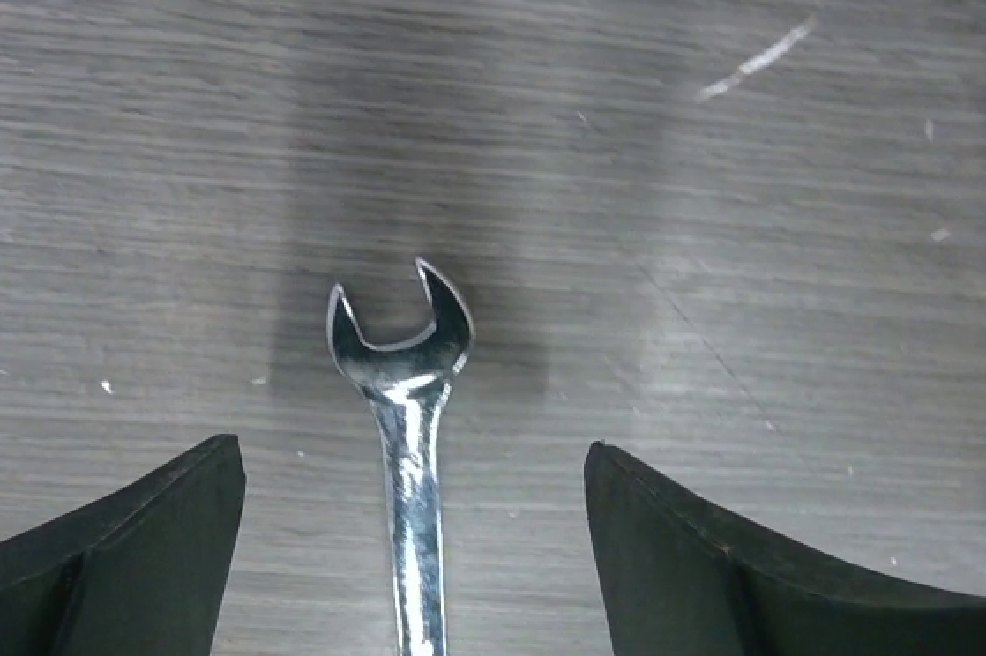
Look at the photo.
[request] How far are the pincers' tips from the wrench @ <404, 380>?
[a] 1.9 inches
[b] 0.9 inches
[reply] b
